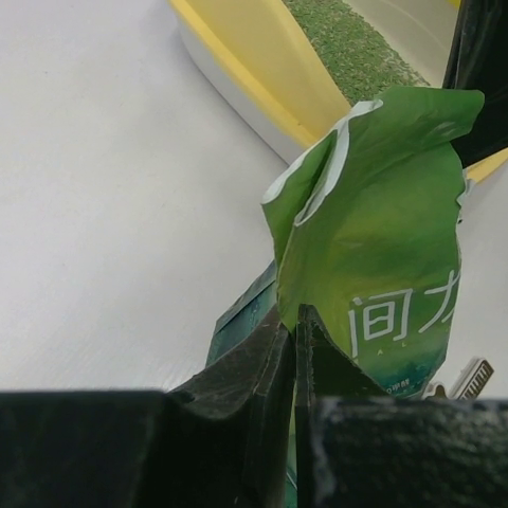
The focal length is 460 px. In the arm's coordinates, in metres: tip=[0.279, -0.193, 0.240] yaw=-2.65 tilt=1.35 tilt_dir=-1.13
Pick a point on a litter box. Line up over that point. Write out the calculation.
Litter box: at (246, 41)
Where the gripper would land: (244, 412)
Gap right in the image ≈ -0.028 m
Gap up in the image ≈ 0.277 m
Image right, in the arm's axes = (cos(yaw), sin(yaw)) = (cos(-2.65), sin(-2.65)) = (-0.882, -0.472)
Image up, in the arm's axes = (-sin(yaw), cos(yaw)) = (0.472, -0.882)
Move = gap right × image right + gap up × image up = -0.028 × (-0.882, -0.472) + 0.277 × (0.472, -0.882) = (0.155, -0.231) m
New position = tip + move = (0.279, -0.193) + (0.155, -0.231) = (0.434, -0.424) m
Length of the move = √(0.155² + (-0.231)²) = 0.278 m
Already lined up (within 0.02 m)? 0.278 ≥ 0.02, so no
